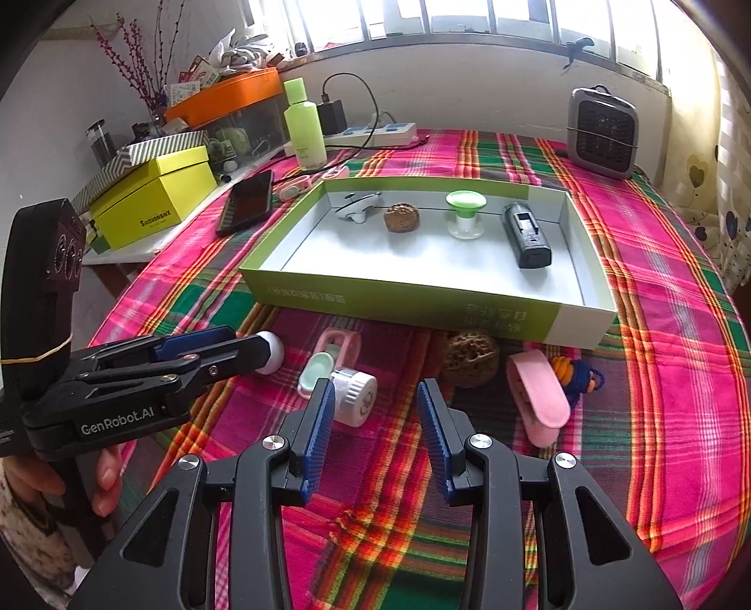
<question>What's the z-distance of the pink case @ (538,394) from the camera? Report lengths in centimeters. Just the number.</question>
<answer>11</answer>
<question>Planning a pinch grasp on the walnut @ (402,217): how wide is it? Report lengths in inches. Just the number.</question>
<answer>1</answer>
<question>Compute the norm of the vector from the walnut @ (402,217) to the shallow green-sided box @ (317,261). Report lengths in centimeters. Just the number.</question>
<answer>8</answer>
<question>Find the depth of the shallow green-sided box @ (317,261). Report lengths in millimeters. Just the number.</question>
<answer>234</answer>
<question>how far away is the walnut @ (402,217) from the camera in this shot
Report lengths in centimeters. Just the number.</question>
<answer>22</answer>
